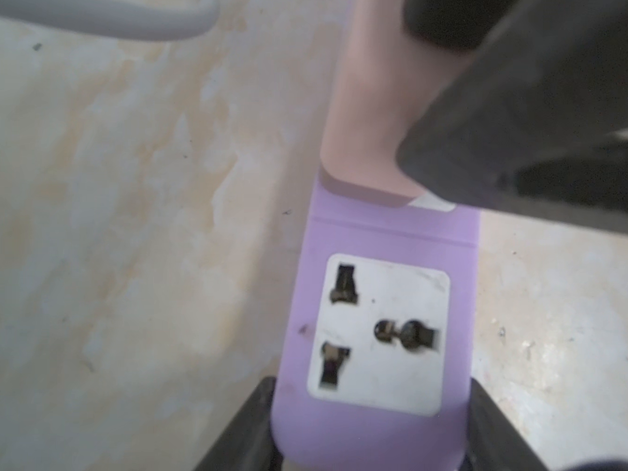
The distance from the fingertips to the short lilac power strip seen at (334, 431) is 2.8 cm.
